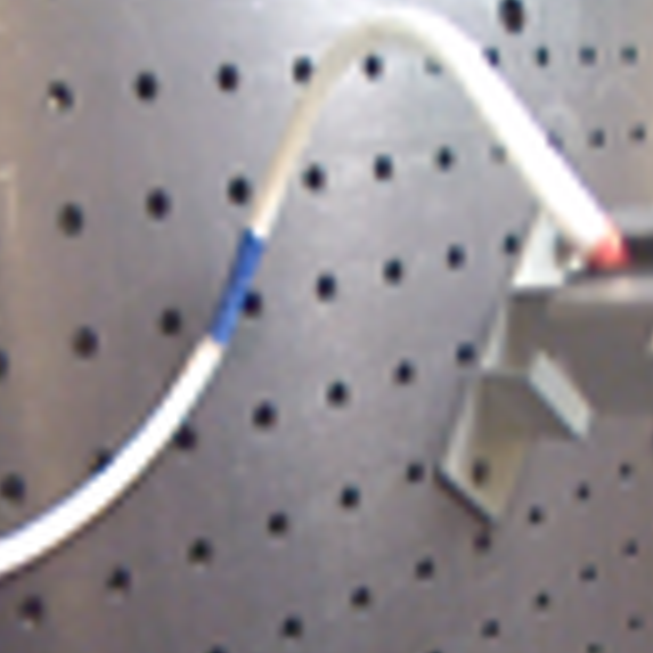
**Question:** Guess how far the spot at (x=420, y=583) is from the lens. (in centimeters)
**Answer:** 27.4 centimetres

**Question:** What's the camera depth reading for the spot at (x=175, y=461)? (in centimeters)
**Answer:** 23.4 centimetres

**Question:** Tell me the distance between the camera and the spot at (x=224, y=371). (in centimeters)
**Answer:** 24.1 centimetres

